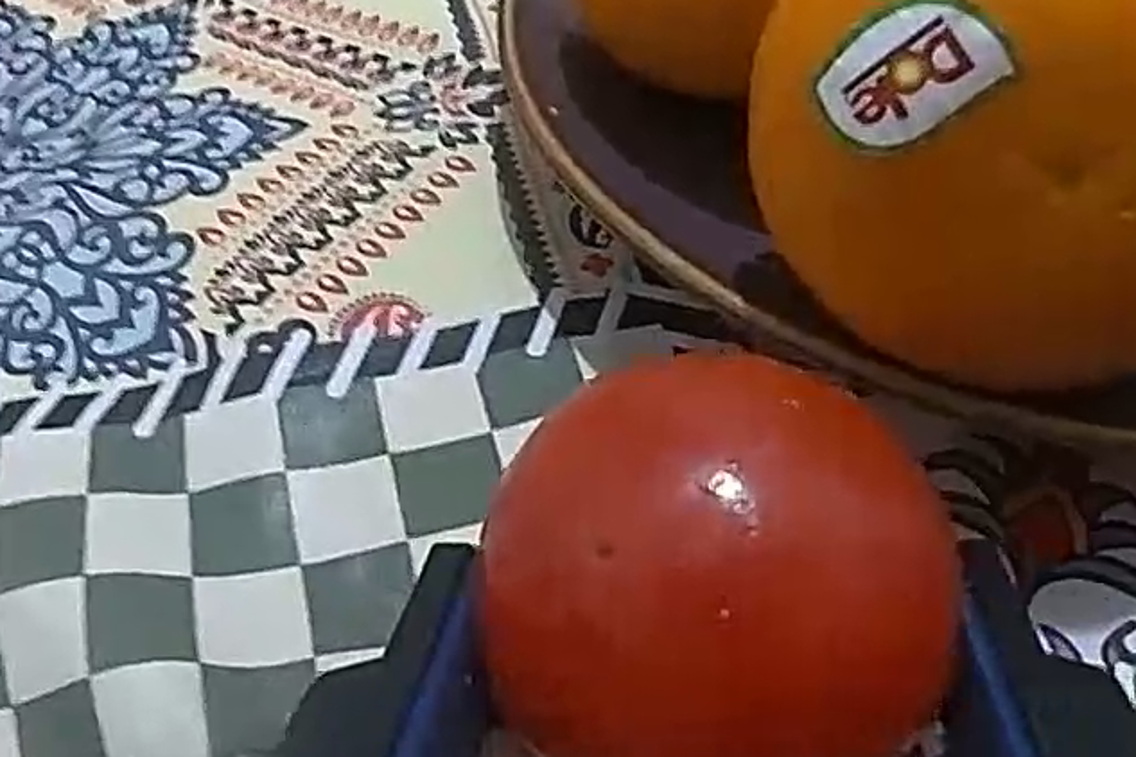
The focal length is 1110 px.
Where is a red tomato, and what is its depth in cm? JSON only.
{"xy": [720, 594], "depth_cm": 8.8}
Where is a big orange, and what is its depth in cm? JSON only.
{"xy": [1020, 101], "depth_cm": 10.5}
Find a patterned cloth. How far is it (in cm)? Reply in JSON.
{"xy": [33, 375], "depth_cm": 14.6}
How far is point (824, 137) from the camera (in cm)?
11.4
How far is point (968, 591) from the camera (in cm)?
10.5
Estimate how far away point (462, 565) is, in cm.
10.8
